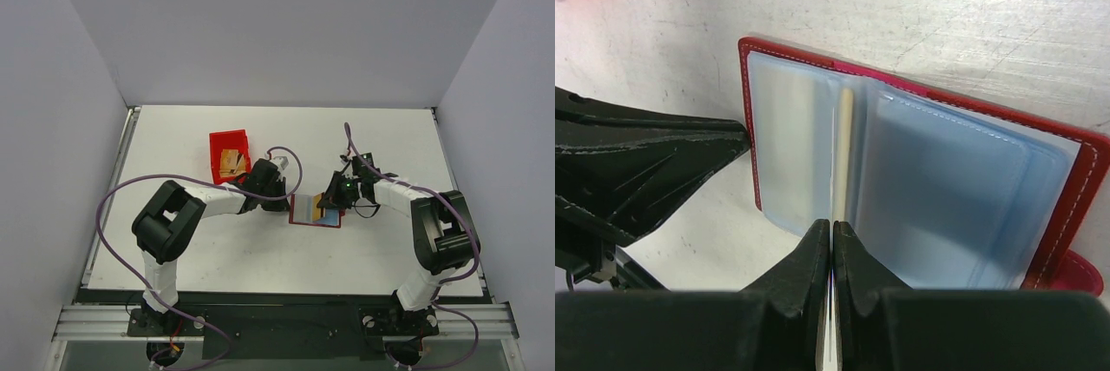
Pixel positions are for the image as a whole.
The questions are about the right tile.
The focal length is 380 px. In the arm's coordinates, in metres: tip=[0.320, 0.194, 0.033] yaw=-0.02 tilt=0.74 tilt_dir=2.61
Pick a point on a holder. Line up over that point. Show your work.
Holder: pixel (956, 192)
Spot straight below the gripper: (878, 192)
Error right in the image ≈ 0.035 m
Error up in the image ≈ 0.013 m
Image right, in the arm's axes = (cos(yaw), sin(yaw)) = (cos(-0.02), sin(-0.02)) = (1.000, -0.020)
Image up, in the arm's axes = (-sin(yaw), cos(yaw)) = (0.020, 1.000)
Move = error right × image right + error up × image up = 0.035 × (1.000, -0.020) + 0.013 × (0.020, 1.000) = (0.035, 0.012) m
Target = tip + move = (0.320, 0.194) + (0.035, 0.012) = (0.355, 0.206) m
Length of the move = √(0.035² + 0.012²) = 0.037 m
Lined up before the move (within 0.02 m)? 0.037 ≥ 0.02, so no
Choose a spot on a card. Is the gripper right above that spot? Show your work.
Card: pixel (843, 139)
Spot straight below the gripper: (878, 192)
Error right in the image ≈ -0.018 m
Error up in the image ≈ 0.023 m
Image right, in the arm's axes = (cos(yaw), sin(yaw)) = (cos(-0.02), sin(-0.02)) = (1.000, -0.020)
Image up, in the arm's axes = (-sin(yaw), cos(yaw)) = (0.020, 1.000)
Move = error right × image right + error up × image up = -0.018 × (1.000, -0.020) + 0.023 × (0.020, 1.000) = (-0.018, 0.023) m
Target = tip + move = (0.320, 0.194) + (-0.018, 0.023) = (0.302, 0.217) m
Length of the move = √((-0.018)² + 0.023²) = 0.029 m
Lined up (within 0.02 m)? 0.029 ≥ 0.02, so no
